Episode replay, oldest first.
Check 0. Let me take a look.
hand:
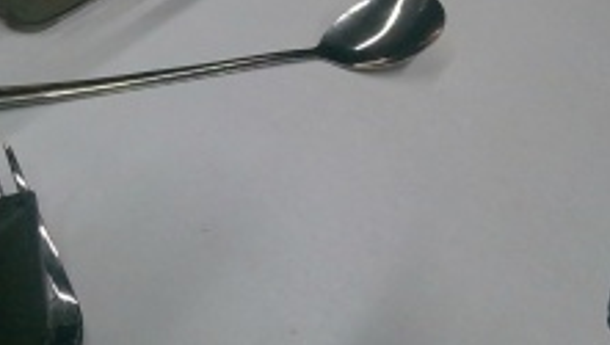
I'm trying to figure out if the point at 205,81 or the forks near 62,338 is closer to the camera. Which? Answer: The forks near 62,338.
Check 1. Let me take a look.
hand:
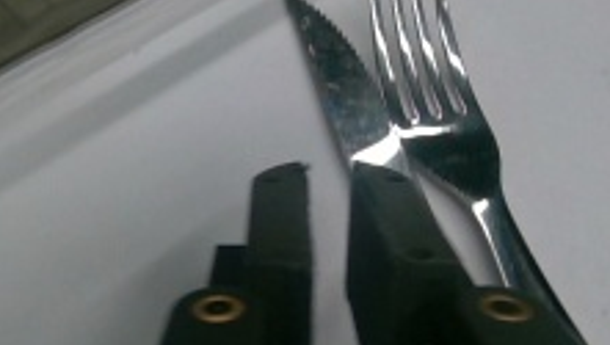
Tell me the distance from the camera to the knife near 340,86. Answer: 157 mm.
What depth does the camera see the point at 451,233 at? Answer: 139 mm.
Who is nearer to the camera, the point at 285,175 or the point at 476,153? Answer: The point at 285,175.
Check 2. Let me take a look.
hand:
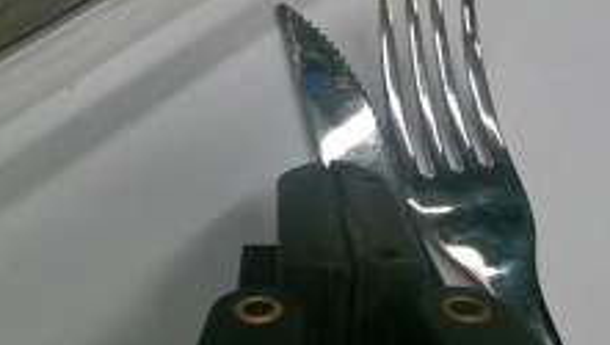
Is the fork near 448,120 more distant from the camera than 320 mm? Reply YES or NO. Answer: NO.
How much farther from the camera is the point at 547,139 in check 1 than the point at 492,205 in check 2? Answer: 33 mm.
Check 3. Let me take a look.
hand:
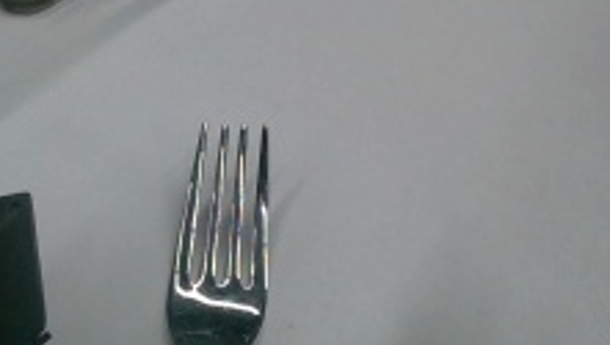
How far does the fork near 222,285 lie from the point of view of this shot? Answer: 152 mm.
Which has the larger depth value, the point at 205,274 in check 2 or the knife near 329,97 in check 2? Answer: The knife near 329,97 in check 2.
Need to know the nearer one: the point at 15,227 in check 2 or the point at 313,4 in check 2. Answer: The point at 15,227 in check 2.
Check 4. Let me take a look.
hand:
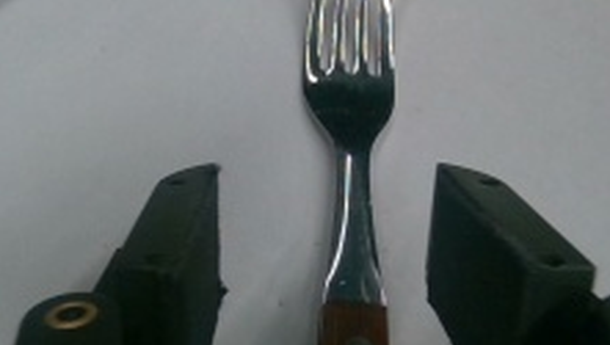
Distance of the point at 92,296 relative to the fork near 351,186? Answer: 82 mm.
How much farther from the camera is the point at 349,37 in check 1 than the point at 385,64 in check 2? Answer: 31 mm.
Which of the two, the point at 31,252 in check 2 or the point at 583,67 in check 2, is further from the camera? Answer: The point at 583,67 in check 2.
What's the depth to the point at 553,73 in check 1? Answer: 166 mm.
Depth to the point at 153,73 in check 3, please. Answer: 201 mm.
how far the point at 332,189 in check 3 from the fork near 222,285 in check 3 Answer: 46 mm.
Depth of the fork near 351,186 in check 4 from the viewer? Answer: 143 mm.
